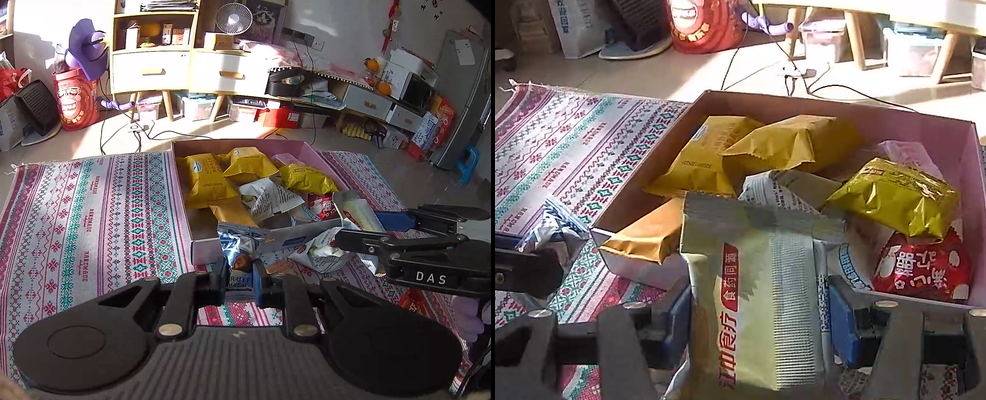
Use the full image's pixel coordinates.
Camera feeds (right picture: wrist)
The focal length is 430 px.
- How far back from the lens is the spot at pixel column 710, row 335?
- Around 12.7 cm
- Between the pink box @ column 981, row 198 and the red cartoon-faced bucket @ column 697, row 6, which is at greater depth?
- The red cartoon-faced bucket
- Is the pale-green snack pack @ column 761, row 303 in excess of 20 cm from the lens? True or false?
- False
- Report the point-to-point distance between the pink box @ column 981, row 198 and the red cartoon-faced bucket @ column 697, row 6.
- Around 120.6 cm
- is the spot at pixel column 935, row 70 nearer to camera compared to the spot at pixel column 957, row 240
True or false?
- False
